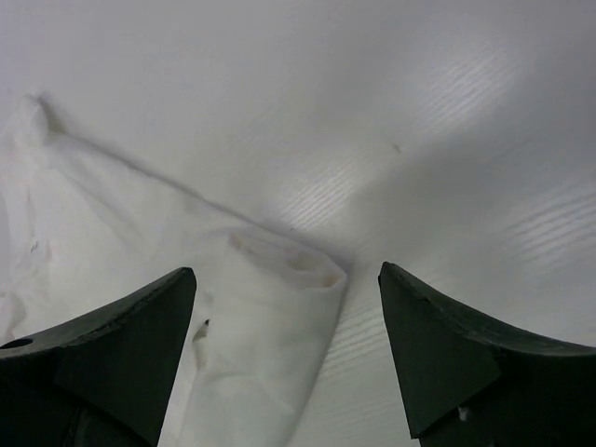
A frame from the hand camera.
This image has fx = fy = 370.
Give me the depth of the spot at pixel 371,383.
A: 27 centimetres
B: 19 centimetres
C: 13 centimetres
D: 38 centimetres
A
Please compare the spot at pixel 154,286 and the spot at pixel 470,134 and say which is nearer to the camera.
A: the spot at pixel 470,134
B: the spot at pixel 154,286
B
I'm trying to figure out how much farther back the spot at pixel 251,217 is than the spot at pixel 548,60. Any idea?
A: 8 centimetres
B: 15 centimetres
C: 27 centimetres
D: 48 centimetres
A
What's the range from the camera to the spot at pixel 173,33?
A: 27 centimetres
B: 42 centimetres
A
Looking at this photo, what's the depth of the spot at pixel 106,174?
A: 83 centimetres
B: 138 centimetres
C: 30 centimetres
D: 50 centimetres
C
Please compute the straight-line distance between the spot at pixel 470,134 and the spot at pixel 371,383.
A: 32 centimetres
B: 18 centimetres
B
